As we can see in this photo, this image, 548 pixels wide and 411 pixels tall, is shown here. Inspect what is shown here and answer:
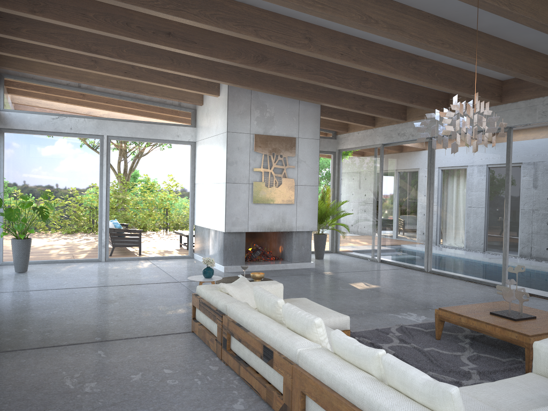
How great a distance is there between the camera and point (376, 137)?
11.0 meters

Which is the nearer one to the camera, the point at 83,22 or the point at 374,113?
the point at 83,22

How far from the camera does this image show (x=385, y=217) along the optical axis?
10951 mm

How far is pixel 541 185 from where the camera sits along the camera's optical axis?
11878mm

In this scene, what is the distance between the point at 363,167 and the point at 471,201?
131 inches

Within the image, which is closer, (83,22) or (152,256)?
(83,22)

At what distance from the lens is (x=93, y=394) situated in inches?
139

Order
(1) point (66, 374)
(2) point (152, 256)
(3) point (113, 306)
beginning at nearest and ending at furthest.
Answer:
(1) point (66, 374) → (3) point (113, 306) → (2) point (152, 256)

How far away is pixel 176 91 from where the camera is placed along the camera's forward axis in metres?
10.1

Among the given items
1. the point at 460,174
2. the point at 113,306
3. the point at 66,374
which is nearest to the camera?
the point at 66,374

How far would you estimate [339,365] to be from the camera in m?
2.75

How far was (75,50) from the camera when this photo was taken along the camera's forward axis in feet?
23.9

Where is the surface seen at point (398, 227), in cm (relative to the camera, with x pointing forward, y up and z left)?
(1052, -49, -276)

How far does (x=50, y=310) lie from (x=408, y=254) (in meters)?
7.14

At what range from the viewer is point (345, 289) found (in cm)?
772

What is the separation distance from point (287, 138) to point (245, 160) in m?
1.00

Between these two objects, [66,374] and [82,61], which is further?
[82,61]

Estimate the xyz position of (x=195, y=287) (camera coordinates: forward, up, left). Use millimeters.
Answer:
(7601, -1307, 1264)

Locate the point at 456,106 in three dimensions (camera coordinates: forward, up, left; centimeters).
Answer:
(409, 85, -158)

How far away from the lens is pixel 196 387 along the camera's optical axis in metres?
3.68

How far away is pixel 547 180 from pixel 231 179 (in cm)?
804

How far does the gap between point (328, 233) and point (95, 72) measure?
6921 millimetres

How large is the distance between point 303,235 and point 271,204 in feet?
3.41
